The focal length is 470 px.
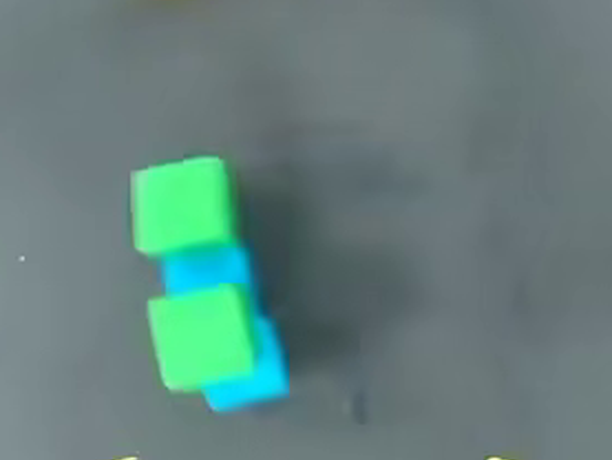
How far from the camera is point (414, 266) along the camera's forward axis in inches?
8.06

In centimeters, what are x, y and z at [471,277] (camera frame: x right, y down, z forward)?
(7.5, 2.0, 20.3)

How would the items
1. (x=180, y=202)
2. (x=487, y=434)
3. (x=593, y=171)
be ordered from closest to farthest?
(x=180, y=202)
(x=487, y=434)
(x=593, y=171)

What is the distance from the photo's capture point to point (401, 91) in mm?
221

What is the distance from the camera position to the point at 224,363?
0.465ft

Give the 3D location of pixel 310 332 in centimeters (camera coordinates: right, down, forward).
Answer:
(0.2, 4.5, 20.0)

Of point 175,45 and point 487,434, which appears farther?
point 175,45

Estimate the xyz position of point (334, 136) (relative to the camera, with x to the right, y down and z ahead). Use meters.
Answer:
(0.013, -0.045, 0.218)

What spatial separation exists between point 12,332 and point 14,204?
2.67 inches

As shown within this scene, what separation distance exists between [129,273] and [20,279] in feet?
0.21

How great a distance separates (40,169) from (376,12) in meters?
0.20

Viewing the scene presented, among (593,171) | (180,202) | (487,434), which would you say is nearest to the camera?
(180,202)

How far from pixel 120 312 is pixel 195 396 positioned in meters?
0.05

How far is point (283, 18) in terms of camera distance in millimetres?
232

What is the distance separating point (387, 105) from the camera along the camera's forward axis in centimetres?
22.0

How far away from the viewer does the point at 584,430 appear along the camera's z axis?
0.19m

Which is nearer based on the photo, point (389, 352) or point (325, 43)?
point (389, 352)

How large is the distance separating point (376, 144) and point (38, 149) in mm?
177

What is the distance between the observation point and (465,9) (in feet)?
0.76

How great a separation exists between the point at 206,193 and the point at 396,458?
140 mm

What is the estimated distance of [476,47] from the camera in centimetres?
22.6

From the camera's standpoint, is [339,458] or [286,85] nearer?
[339,458]

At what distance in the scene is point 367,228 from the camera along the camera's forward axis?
20.9cm
